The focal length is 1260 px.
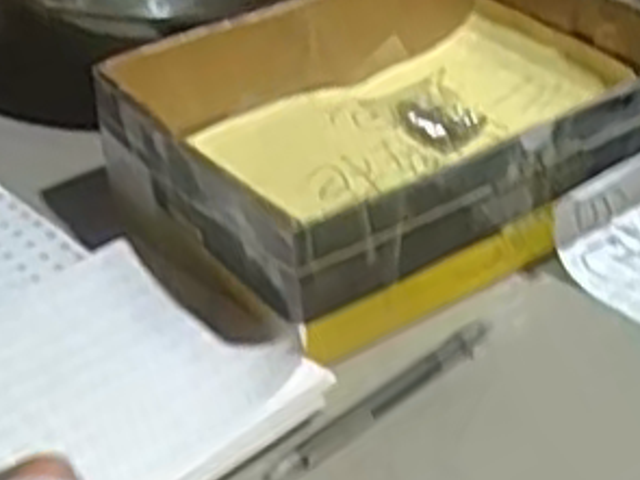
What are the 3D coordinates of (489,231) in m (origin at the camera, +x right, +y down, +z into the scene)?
(0.073, -0.004, 0.540)

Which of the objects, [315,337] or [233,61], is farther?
[233,61]

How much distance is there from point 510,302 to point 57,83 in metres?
0.294

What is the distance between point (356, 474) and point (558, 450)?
7.8 cm

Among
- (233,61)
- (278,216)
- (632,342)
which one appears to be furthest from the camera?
(233,61)

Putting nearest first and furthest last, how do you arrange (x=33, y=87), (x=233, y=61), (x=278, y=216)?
(x=278, y=216) < (x=233, y=61) < (x=33, y=87)

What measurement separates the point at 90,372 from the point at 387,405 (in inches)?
4.57

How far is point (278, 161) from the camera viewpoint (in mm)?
616

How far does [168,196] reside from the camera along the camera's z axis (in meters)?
0.549

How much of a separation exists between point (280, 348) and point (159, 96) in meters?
0.171

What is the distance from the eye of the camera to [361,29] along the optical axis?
660 millimetres

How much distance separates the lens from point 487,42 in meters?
0.687

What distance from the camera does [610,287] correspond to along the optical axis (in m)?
0.550

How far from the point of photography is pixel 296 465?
0.471 m

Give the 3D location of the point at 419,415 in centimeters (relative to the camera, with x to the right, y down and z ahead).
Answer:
(3.9, 6.8, 49.2)

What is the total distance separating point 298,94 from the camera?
2.133 feet

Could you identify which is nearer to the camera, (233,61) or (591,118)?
(591,118)

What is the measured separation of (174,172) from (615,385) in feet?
0.667

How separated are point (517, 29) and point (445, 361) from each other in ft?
0.794

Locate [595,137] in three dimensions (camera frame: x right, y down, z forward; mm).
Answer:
(122, -45, 552)

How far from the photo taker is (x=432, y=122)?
63.7 cm

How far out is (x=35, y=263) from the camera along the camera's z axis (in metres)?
0.569
